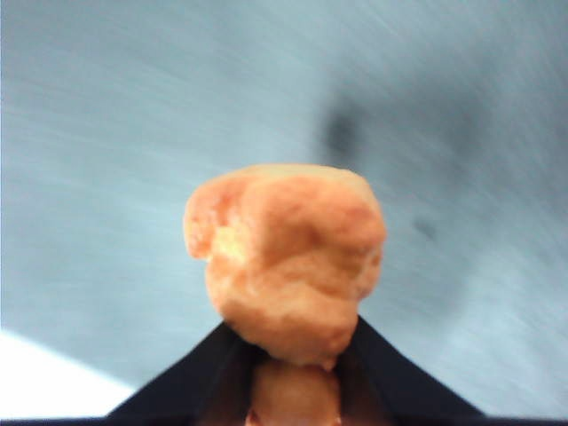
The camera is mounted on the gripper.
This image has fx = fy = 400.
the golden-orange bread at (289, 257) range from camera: 0.082 meters.
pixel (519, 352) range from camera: 0.158 meters.
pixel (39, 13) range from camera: 0.203 meters.
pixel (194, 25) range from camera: 0.176 meters.
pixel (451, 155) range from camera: 0.152 meters.
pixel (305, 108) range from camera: 0.168 meters.
